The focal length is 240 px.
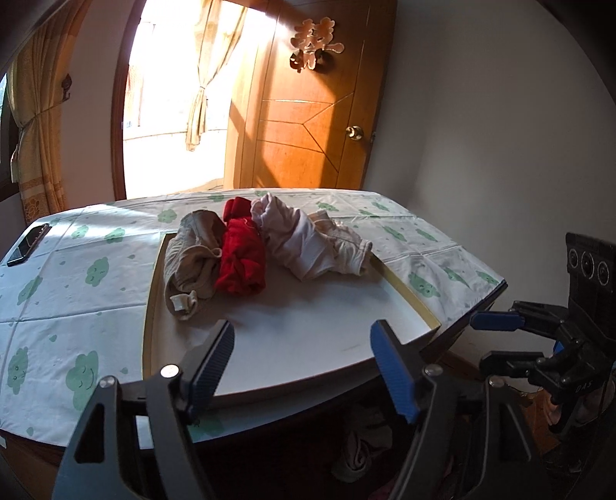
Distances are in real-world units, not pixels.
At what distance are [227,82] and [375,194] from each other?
2.511 meters

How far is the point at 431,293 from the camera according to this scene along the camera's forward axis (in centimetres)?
32.2

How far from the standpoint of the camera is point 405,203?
0.935m

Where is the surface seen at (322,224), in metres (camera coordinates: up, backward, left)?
(0.055, -0.321, -0.030)

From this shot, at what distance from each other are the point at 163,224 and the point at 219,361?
0.377 metres

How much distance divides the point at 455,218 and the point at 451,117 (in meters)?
0.416

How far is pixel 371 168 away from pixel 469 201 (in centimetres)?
44.1

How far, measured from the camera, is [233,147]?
1.292 m

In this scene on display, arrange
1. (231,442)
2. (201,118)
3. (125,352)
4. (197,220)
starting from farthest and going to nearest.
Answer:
(201,118) → (197,220) → (125,352) → (231,442)

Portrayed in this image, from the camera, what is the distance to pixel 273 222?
290 mm

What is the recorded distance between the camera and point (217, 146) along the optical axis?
8.110 feet

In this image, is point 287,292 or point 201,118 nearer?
point 287,292

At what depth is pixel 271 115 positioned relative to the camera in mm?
1020

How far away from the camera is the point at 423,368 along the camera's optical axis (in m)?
0.073

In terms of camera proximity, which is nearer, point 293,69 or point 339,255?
point 339,255

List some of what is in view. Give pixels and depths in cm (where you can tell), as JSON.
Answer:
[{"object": "tablecloth", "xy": [77, 277]}, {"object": "open drawer", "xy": [362, 442], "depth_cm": 21.8}, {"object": "curtain", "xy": [203, 76], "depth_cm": 177.4}, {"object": "phone", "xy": [29, 244]}, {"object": "white tray", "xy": [308, 327], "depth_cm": 24.1}, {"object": "wooden door", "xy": [308, 115], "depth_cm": 91.9}]

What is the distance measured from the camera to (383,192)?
3.143 ft

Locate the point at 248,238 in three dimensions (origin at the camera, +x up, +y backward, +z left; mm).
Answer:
(30, -261, 59)
